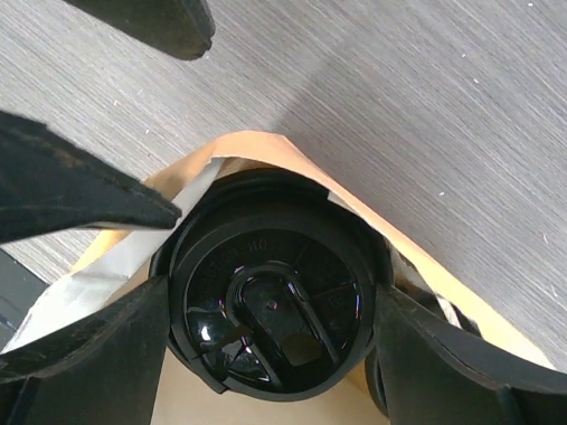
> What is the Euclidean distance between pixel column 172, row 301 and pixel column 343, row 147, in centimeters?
25.2 centimeters
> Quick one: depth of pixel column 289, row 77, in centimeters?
35.1 centimeters
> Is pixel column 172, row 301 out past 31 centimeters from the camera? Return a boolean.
False
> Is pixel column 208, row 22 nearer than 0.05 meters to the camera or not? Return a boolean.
False
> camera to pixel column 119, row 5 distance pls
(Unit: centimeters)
10.0 centimeters
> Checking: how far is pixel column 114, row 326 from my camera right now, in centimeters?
9.1 centimeters
